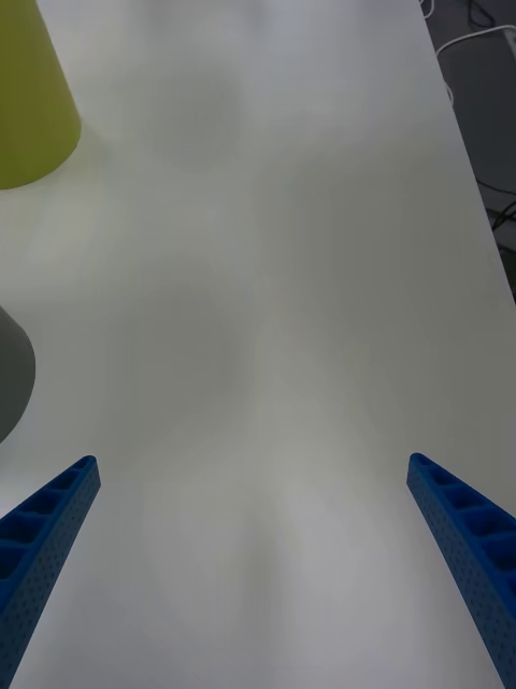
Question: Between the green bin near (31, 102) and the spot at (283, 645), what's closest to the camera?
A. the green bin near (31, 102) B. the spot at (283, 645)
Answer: B

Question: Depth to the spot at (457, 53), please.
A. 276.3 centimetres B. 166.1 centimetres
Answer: B

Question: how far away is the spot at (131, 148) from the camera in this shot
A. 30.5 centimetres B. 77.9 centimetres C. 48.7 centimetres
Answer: C

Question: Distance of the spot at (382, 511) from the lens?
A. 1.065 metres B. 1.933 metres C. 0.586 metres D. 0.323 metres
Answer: D

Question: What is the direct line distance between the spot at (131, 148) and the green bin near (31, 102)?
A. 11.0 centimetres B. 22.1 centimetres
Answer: A

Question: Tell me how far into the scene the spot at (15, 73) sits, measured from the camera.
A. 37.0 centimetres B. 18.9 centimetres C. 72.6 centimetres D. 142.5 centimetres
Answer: A

